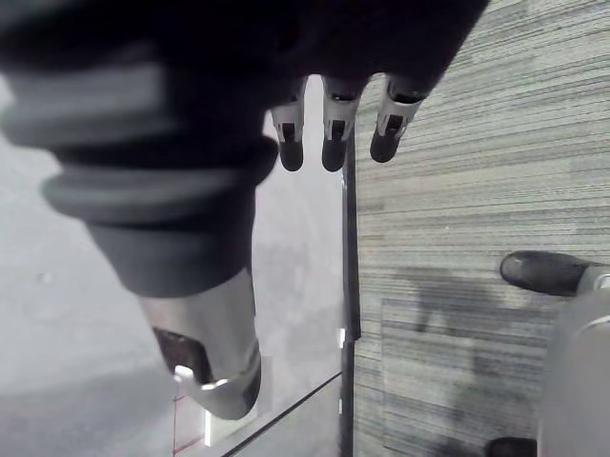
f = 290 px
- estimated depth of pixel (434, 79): 8.8 centimetres.
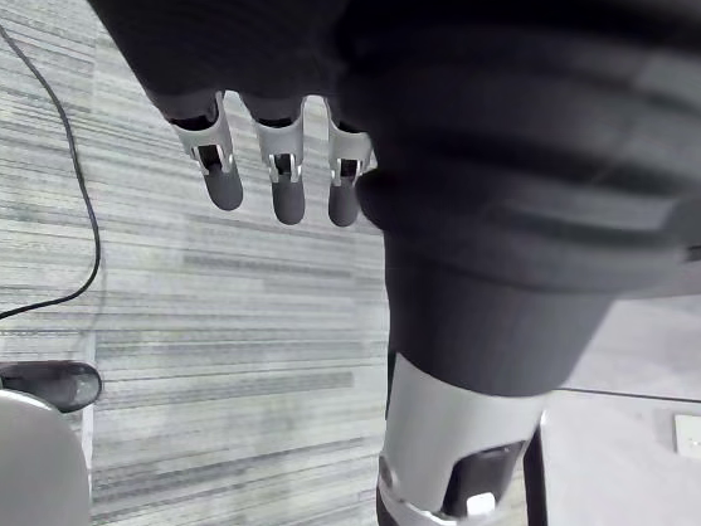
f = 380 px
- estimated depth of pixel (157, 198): 62.4 centimetres.
